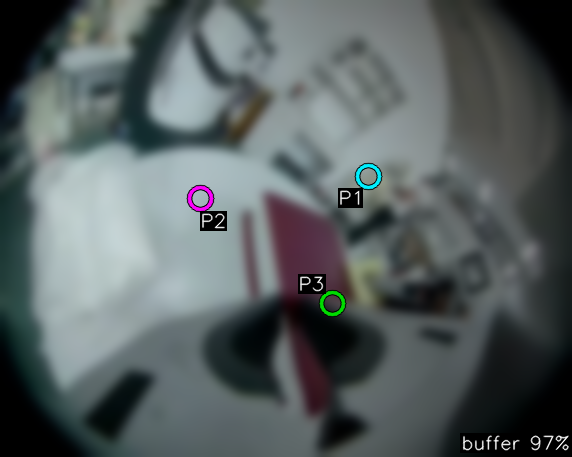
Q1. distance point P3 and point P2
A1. 6.5 inches.

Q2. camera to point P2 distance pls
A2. 5.4 inches.

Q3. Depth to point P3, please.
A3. 3.2 inches.

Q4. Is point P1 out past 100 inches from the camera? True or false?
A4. False.

